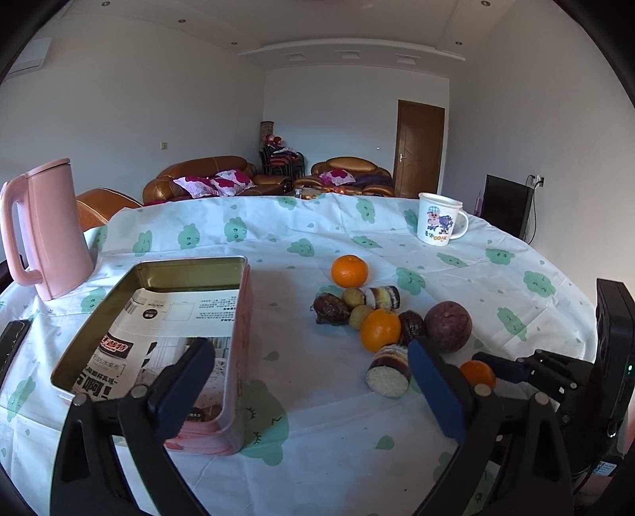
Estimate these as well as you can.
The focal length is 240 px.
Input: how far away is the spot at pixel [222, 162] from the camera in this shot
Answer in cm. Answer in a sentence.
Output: The camera is 306 cm from the spot at pixel [222, 162].
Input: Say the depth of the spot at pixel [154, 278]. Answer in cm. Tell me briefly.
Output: Around 26 cm.
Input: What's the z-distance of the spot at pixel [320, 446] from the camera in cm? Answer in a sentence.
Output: It's 13 cm away.
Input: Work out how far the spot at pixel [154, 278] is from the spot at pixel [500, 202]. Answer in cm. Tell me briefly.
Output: roughly 216 cm
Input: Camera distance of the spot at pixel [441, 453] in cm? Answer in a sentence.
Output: I'd estimate 11 cm.
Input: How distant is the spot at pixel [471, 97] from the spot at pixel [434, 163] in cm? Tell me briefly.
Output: ~158 cm
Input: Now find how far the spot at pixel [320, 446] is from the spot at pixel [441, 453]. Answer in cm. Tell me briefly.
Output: About 9 cm, straight-line.
